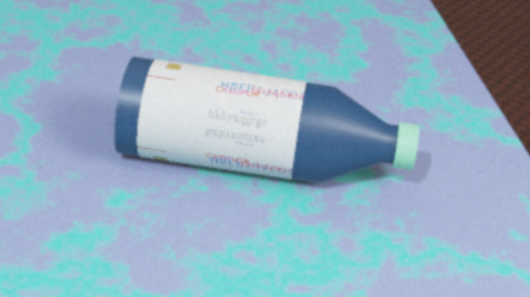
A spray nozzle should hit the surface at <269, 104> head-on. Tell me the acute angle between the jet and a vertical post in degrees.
33°
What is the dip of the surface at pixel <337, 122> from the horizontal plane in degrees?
47°
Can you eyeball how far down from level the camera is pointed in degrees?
33°
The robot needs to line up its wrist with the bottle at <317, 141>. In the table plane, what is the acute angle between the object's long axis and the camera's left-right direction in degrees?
8°
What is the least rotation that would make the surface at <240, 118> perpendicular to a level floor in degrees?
36°
